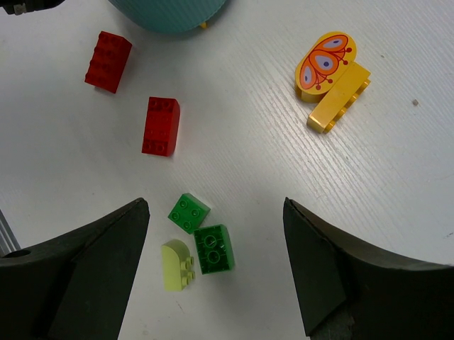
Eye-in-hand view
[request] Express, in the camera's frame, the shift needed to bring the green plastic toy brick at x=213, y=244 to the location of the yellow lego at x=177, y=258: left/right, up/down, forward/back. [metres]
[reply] 0.037m left; 0.014m down; 0.004m back
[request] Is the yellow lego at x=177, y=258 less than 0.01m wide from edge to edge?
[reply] nope
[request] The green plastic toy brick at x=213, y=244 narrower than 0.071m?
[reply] yep
